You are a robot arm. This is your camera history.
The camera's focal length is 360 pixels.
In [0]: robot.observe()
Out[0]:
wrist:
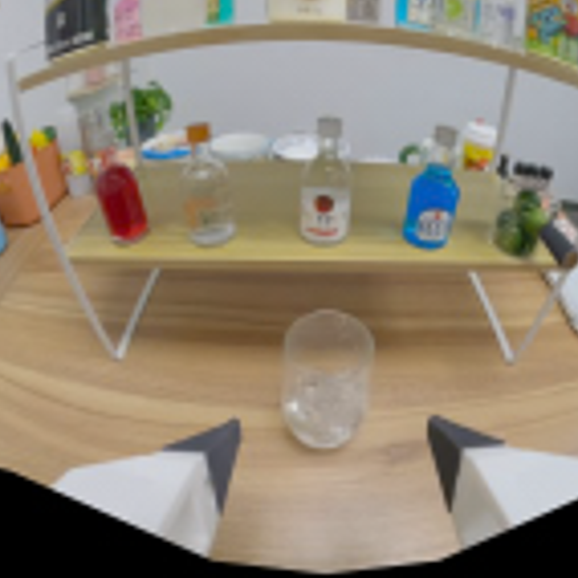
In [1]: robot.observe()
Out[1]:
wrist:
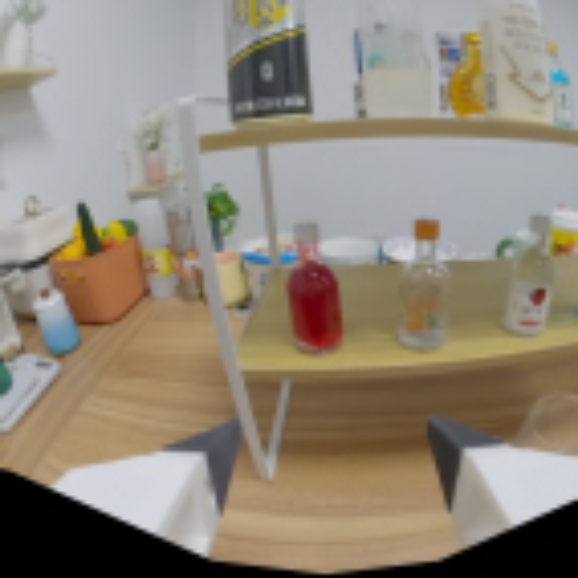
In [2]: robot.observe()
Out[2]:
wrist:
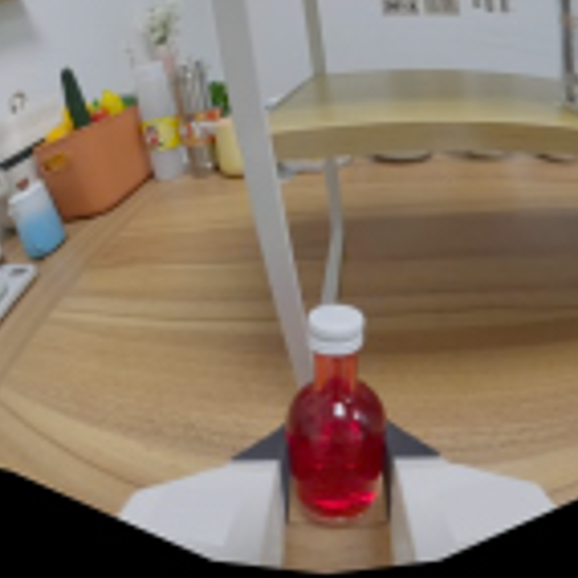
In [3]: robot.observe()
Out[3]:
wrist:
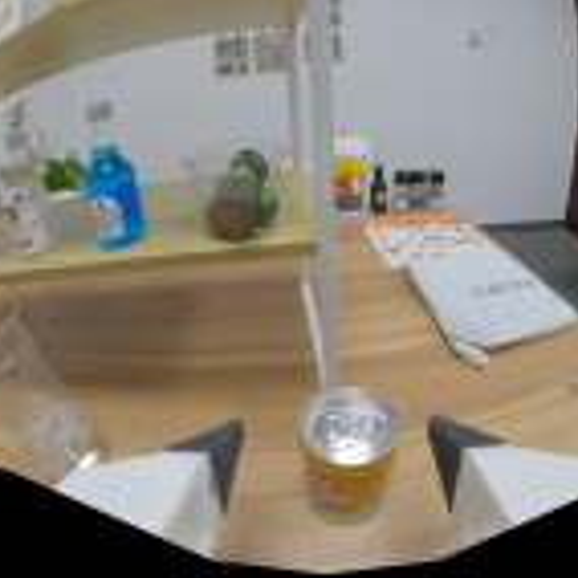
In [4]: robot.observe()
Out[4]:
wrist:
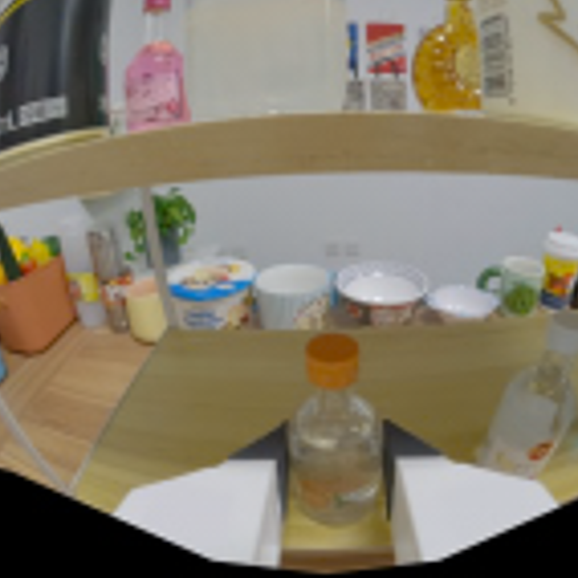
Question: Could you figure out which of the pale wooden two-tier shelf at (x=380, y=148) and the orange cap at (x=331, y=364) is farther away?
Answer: the orange cap

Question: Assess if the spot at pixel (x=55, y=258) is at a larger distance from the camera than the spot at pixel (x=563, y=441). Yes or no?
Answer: yes

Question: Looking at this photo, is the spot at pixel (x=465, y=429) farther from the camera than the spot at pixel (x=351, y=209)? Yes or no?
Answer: no

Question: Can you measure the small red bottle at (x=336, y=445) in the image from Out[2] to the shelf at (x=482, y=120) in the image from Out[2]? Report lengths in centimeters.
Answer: 11.5 cm

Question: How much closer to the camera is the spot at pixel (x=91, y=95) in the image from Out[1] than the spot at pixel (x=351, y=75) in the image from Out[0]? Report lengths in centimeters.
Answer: 70.5 cm

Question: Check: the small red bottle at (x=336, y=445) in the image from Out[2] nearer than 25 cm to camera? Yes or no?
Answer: yes

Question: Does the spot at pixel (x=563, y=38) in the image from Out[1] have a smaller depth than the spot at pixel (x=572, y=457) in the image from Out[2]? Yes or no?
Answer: no

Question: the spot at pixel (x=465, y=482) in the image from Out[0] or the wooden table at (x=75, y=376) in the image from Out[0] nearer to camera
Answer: the spot at pixel (x=465, y=482) in the image from Out[0]

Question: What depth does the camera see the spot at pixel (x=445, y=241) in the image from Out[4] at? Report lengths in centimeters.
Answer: 190.8 cm

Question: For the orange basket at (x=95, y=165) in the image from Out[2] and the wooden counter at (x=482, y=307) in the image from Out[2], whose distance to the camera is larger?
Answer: the orange basket

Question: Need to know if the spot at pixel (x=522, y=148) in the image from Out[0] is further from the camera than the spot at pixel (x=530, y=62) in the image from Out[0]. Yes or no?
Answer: yes

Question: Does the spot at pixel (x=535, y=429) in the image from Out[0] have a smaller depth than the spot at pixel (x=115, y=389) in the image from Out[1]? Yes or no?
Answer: yes

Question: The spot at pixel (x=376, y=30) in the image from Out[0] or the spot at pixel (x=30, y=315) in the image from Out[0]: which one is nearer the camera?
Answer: the spot at pixel (x=376, y=30) in the image from Out[0]

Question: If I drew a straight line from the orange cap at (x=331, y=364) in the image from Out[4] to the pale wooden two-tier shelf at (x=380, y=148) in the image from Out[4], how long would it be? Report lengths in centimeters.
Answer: 7.2 cm

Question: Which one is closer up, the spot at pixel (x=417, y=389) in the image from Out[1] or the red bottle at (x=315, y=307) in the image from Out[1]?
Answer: the red bottle at (x=315, y=307) in the image from Out[1]

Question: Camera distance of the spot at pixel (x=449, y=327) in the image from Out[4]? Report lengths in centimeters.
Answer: 28.6 cm

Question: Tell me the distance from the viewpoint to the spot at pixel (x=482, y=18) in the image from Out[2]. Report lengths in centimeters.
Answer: 121.2 cm

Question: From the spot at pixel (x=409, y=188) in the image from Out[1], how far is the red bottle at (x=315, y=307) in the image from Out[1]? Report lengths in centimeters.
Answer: 188.5 cm

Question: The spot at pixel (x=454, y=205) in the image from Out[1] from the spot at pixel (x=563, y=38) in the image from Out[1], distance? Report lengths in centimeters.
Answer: 145.2 cm

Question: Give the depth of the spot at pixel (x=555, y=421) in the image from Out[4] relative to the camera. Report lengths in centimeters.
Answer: 11.0 cm

